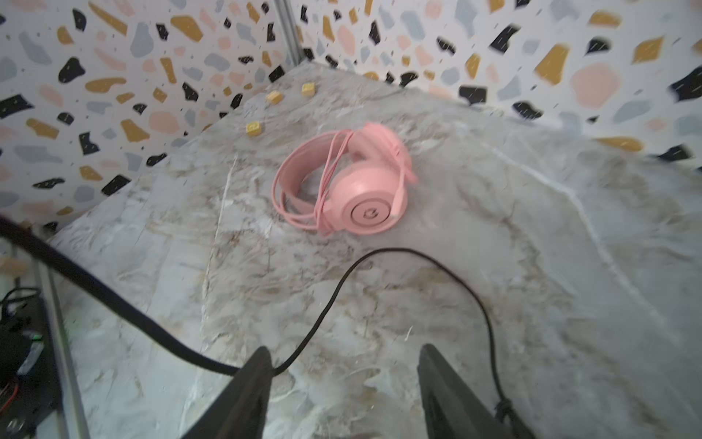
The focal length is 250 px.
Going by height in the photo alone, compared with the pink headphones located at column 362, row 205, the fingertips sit lower.
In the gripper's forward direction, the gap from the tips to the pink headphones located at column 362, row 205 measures 8.3 inches.
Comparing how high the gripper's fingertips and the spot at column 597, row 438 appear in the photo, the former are higher.
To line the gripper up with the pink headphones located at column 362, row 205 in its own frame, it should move 0.9 inches to the right and 1.4 inches down.
